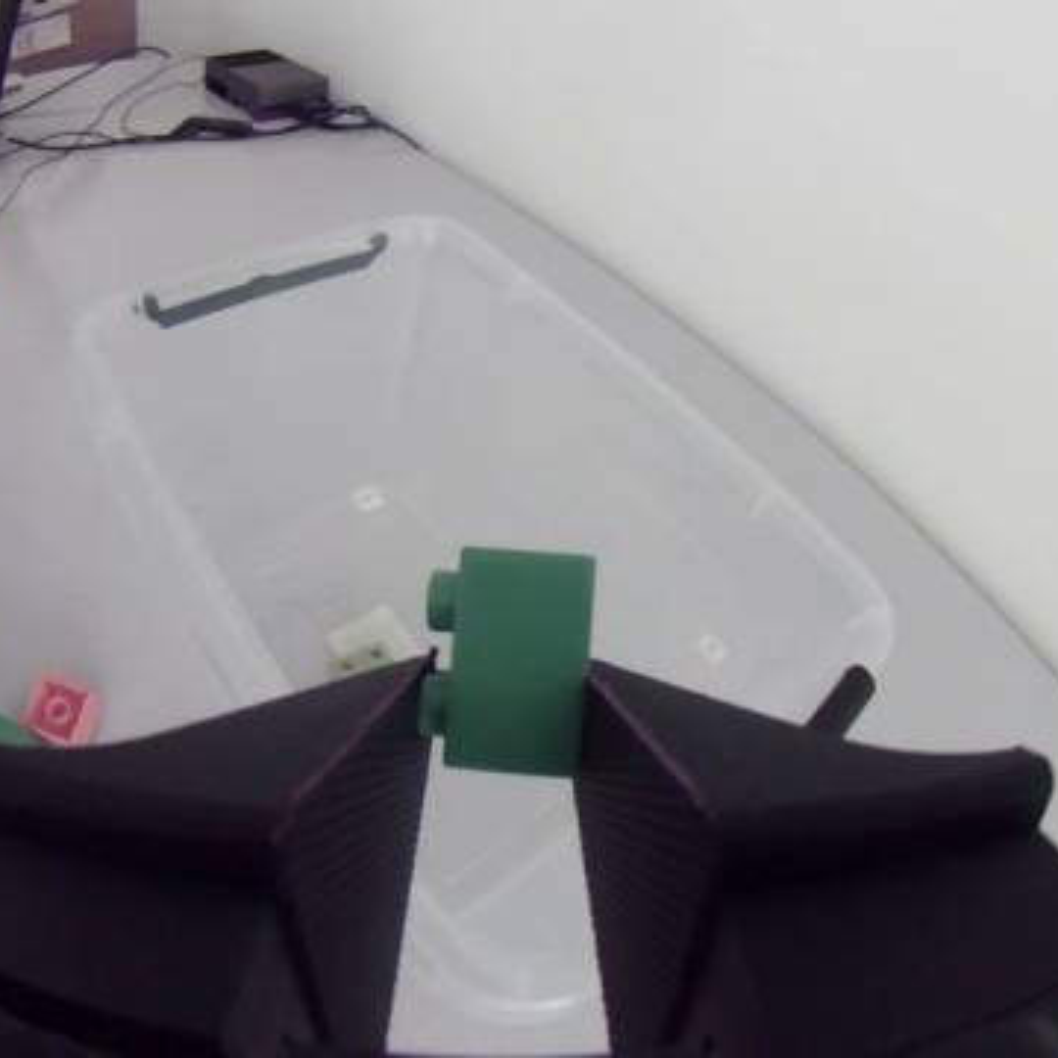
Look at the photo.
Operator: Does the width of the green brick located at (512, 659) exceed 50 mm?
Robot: no
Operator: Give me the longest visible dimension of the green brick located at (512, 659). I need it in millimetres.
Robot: I make the green brick located at (512, 659) about 34 mm.
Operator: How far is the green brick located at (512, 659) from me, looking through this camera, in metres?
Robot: 0.097 m from the camera.
